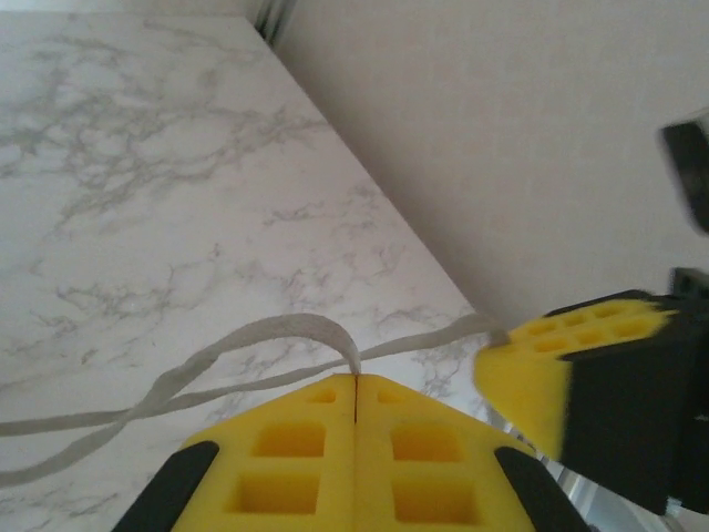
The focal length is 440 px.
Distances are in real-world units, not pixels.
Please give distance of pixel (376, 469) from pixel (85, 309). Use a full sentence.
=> The estimated distance from pixel (85, 309) to pixel (376, 469) is 374 millimetres.
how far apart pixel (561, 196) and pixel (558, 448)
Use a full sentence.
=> The vector from pixel (561, 196) to pixel (558, 448) has a length of 454 millimetres.
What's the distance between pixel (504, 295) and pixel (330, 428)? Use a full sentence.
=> The distance separating pixel (504, 295) and pixel (330, 428) is roughly 597 millimetres.
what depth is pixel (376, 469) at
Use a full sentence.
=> The range from the camera to pixel (376, 469) is 60 millimetres.
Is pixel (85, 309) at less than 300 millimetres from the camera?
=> no
